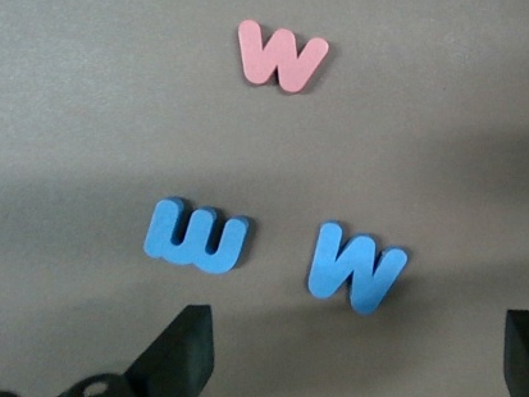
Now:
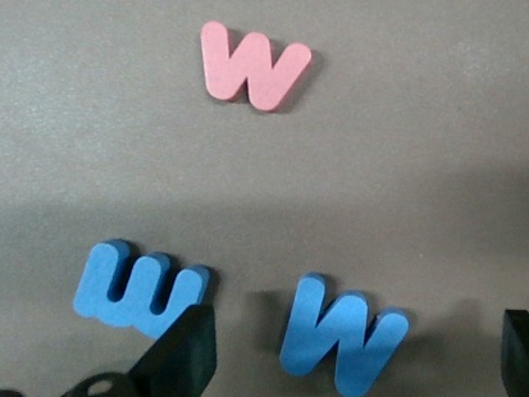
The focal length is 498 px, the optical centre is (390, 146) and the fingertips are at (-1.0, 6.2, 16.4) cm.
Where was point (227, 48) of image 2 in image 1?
[260, 41]
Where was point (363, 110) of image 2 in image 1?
[369, 90]
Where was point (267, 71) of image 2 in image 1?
[293, 60]
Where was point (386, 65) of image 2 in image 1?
[387, 54]
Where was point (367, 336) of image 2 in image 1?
[375, 267]
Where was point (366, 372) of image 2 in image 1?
[375, 294]
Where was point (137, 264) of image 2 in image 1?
[193, 215]
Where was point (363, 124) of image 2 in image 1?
[369, 102]
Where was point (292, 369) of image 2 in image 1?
[317, 293]
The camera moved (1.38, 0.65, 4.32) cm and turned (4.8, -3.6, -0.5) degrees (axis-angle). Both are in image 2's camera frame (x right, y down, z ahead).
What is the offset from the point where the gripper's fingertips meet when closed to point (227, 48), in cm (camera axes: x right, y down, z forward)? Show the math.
Match in image 1: (260, 41)
Lens distortion: small
Corrected for the turn = (260, 41) rotated by (-4.8, 3.6, 0.5) degrees = (295, 84)
Shift in x = 295 - 227 = 68 px
Pixels from centre = 295 - 390 = -95 px
Depth = (focal length * move right - pixels from centre * move ahead) / shift = (498 * 1.38 - (-95) * 4.32) / 68 = (687.24 - (-410.4)) / 68 = 1097.64 / 68 = 16.1 cm
Right of the camera = (x - centre x) * depth / focal length = (227 - 390) * 16.1 / 498 = -5.3 cm
Down from the camera = (y - centre y) * depth / focal length = (48 - 146) * 16.1 / 498 = -3.2 cm
Offset = (right, down, depth) - fingertips = (-5.3, -3.2, 16.1) - (-1.0, 6.2, 16.4) = (-4.3, -9.4, -0.3) cm
If I closed now, would that point be between the fingertips? no
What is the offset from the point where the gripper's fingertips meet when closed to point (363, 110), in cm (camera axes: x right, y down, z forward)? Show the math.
Match in image 1: (369, 90)
Lens distortion: small
Corrected for the turn = (369, 90) rotated by (-4.8, 3.6, 0.5) degrees = (401, 132)
Shift in x = 401 - 363 = 38 px
Pixels from centre = 401 - 390 = 11 px
Depth = (focal length * move right - pixels from centre * move ahead) / shift = (498 * 1.38 - 11 * 4.32) / 38 = (687.24 - 47.52) / 38 = 639.72 / 38 = 16.8 cm
Right of the camera = (x - centre x) * depth / focal length = (363 - 390) * 16.8 / 498 = -0.9 cm
Down from the camera = (y - centre y) * depth / focal length = (110 - 146) * 16.8 / 498 = -1.2 cm
Offset = (right, down, depth) - fingertips = (-0.9, -1.2, 16.8) - (-1.0, 6.2, 16.4) = (0.1, -7.4, 0.4) cm
If I closed now, would that point be between the fingertips? no
